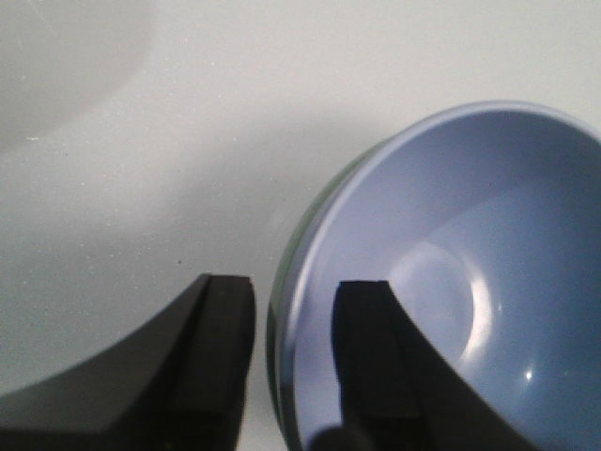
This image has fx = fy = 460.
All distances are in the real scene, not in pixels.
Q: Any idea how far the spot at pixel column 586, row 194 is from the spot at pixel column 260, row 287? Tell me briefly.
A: Approximately 121 millimeters.
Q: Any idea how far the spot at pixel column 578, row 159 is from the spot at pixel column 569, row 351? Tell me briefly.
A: Approximately 70 millimeters.
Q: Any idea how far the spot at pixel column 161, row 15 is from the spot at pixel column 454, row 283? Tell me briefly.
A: Approximately 158 millimeters.
